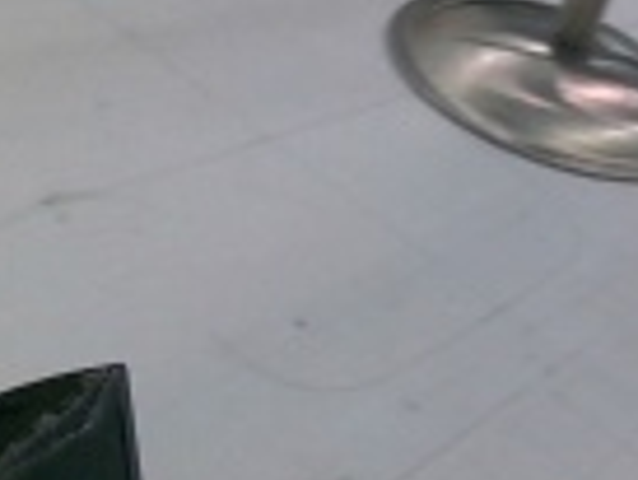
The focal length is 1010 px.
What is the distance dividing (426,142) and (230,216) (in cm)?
9.1

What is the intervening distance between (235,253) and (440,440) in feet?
0.28

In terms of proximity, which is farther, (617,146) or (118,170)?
(617,146)

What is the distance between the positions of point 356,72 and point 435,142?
4.9cm

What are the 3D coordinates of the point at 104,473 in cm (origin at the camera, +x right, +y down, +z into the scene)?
(-1.6, 1.8, 8.0)

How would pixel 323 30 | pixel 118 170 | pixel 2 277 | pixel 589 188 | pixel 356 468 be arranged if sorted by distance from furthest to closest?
pixel 323 30, pixel 589 188, pixel 118 170, pixel 2 277, pixel 356 468

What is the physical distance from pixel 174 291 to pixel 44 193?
2.03 inches

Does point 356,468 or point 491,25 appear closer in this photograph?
point 356,468

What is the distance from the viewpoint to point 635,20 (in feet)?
1.70

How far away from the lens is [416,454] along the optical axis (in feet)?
0.82

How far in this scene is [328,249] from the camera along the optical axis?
0.31 meters

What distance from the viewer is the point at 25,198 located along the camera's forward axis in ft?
1.00

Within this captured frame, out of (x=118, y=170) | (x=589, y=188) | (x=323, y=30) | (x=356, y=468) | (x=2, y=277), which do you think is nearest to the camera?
(x=356, y=468)

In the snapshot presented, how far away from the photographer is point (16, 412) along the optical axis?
0.08 metres

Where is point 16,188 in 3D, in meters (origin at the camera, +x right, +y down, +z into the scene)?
(-0.082, -0.013, 0.307)

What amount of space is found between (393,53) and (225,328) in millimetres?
181

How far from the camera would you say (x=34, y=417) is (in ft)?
0.26

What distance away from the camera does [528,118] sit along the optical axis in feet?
1.29

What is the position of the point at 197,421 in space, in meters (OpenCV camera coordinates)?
(-0.028, 0.043, 0.248)

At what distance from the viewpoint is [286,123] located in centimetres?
36.4

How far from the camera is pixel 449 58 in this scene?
0.42 meters

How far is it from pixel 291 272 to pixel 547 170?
12.4cm
